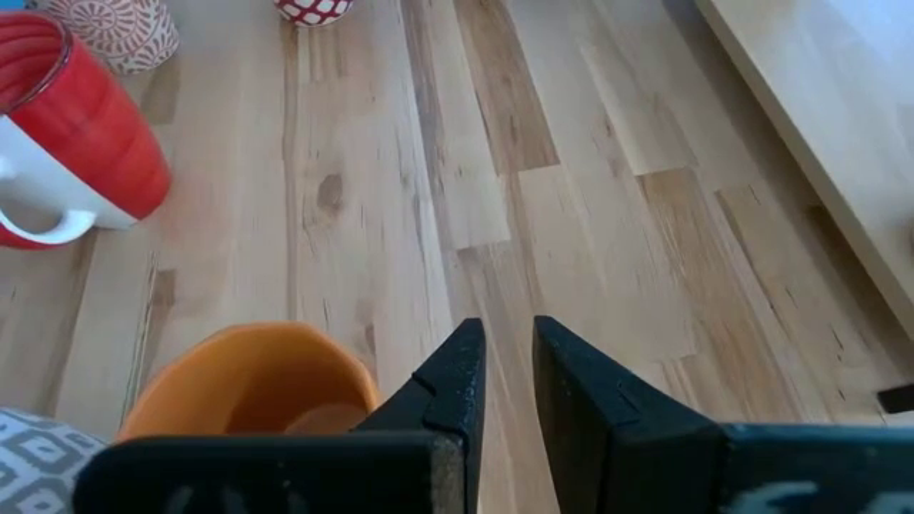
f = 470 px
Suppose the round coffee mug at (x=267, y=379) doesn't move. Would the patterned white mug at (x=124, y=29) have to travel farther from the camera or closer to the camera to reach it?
closer
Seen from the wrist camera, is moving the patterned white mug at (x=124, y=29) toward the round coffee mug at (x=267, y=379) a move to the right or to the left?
right
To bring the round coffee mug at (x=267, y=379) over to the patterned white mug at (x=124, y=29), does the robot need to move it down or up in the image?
up
